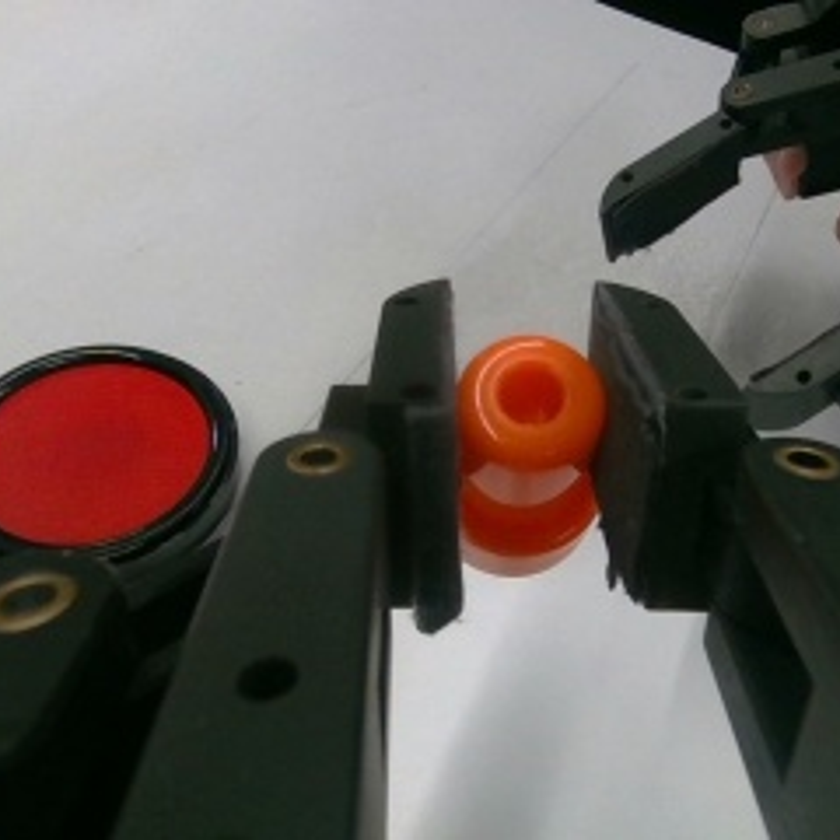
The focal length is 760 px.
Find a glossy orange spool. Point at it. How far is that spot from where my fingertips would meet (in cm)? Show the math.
Where the fingertips would meet: pixel (502, 387), depth ≈ 10.8 cm
Glossy orange spool: pixel (533, 404), depth ≈ 10.5 cm
Ahead = object depth - fingertip depth = 10.5 - 10.8 = -0.3 cm
Right of the fingertips ≈ 0.4 cm
Down from the fingertips ≈ 0.2 cm
Distance = sqrt(ahead^2 + right^2 + down^2) = sqrt((-0.3)^2 + 0.4^2 + 0.2^2) = 0.5 cm
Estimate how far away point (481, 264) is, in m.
0.27
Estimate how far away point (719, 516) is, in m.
0.09
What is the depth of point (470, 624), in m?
0.19
